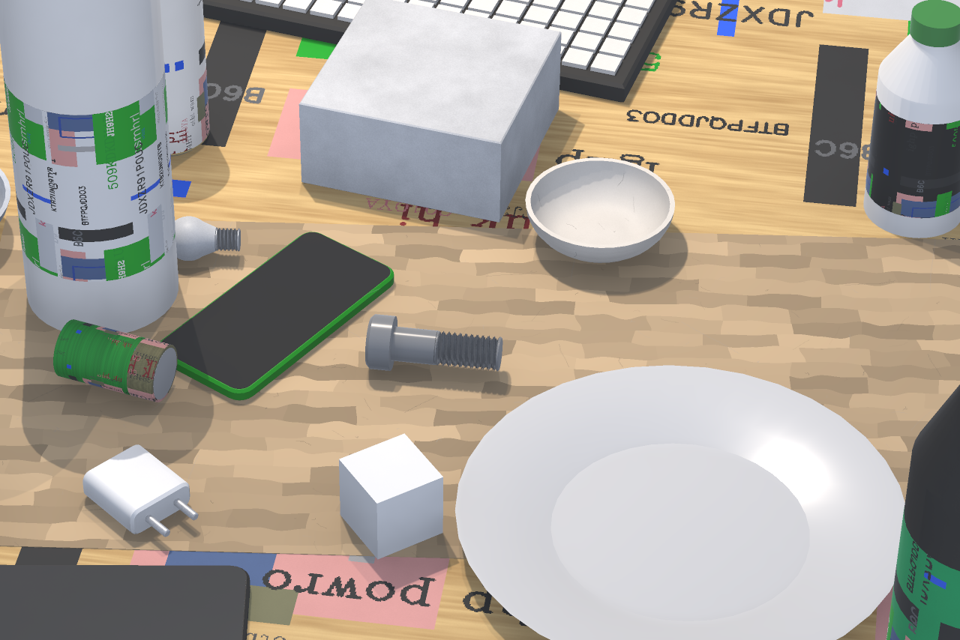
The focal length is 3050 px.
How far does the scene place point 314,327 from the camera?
1.736m

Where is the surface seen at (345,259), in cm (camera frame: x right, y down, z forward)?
(-7.9, -3.5, 178.5)

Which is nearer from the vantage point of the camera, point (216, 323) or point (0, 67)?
point (216, 323)

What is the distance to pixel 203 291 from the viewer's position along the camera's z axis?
1.774m

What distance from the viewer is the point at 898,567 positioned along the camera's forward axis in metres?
1.428

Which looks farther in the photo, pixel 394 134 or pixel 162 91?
pixel 394 134

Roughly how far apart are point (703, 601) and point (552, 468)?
0.406 feet

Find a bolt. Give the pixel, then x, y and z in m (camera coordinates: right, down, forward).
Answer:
[427, 346], at (-0.030, 0.015, 1.703)

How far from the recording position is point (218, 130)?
6.228ft

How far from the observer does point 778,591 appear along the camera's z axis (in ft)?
5.185

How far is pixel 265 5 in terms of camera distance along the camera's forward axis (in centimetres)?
198.2

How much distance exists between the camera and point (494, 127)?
1802mm

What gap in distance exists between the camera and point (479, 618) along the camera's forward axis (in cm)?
156.9

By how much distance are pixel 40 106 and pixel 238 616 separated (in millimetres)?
303

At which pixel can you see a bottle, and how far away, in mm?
(918,129), 1772 mm

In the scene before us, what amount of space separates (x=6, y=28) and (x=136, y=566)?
0.297 meters

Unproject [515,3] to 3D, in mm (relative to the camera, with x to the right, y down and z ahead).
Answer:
(23, -206, 1982)

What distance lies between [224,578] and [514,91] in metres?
0.402

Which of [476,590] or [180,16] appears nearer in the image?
[476,590]
